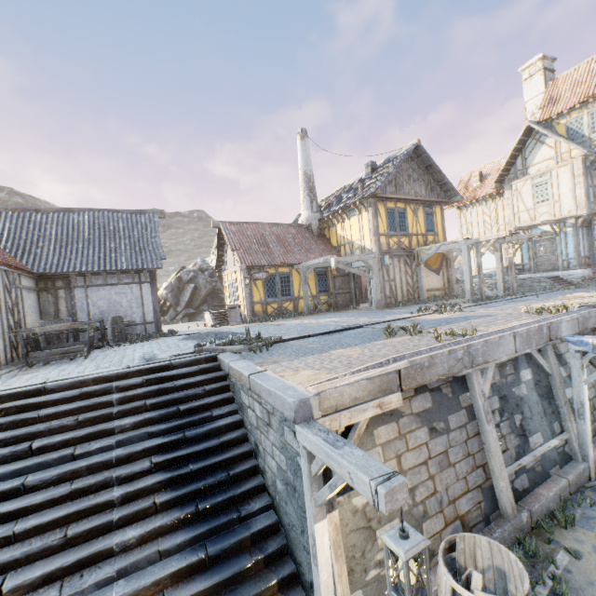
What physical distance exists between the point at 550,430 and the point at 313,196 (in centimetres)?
1694

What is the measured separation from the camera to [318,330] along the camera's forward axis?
9938 millimetres

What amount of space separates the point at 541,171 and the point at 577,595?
818 inches

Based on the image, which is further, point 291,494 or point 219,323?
point 219,323

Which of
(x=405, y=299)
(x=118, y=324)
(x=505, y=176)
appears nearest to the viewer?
(x=118, y=324)

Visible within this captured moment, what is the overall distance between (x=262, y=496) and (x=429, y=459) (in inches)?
110

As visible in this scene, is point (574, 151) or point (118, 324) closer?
point (118, 324)

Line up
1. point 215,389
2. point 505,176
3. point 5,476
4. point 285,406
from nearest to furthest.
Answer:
point 285,406, point 5,476, point 215,389, point 505,176

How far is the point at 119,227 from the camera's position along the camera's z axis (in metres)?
13.5

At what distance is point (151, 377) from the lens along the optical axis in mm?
6344

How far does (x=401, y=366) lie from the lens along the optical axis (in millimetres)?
4539

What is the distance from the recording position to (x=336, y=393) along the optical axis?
3.96 m

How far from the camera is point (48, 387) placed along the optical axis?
5.75 metres

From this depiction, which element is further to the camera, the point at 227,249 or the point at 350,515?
the point at 227,249

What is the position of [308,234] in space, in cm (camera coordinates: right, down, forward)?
(69, -412, 1925)

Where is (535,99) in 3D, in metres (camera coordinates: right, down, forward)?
(15.50, -13.00, 19.48)

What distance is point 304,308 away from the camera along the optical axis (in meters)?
17.0

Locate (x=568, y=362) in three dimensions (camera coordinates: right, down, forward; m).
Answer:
(6.54, 1.56, 7.20)

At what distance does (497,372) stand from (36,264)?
582 inches

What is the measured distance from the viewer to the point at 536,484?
5.76 m

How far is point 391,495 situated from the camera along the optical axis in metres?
2.35

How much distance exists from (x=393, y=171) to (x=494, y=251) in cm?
691

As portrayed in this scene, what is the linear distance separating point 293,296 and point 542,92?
67.7 ft
